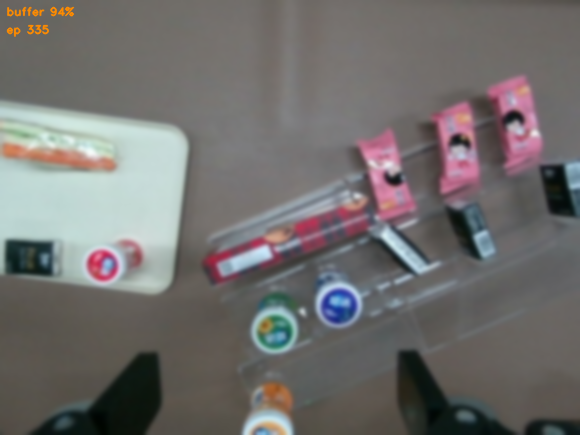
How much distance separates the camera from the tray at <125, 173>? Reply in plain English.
The tray at <125, 173> is at a depth of 25.5 inches.
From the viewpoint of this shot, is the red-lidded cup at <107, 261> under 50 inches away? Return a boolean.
true
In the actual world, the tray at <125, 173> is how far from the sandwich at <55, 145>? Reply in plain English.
Going straight from the tray at <125, 173> to the sandwich at <55, 145> covers 4.1 inches.
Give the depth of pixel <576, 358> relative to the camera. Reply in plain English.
Relative to the camera, pixel <576, 358> sits at a depth of 26.0 inches.
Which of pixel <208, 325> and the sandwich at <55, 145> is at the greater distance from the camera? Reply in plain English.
Checking pixel <208, 325> against the sandwich at <55, 145>, the farther from the camera turns out to be pixel <208, 325>.
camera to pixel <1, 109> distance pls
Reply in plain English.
The scene depth at pixel <1, 109> is 25.3 inches.
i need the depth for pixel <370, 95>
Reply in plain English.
The camera's distance to pixel <370, 95> comes out to 24.9 inches.
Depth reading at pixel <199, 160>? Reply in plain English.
Seen from the camera, pixel <199, 160> lies at a depth of 25.4 inches.
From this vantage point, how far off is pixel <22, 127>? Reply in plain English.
In camera coordinates, pixel <22, 127> has a depth of 22.0 inches.
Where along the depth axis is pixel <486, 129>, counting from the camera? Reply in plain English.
The picture puts pixel <486, 129> at a depth of 24.9 inches.
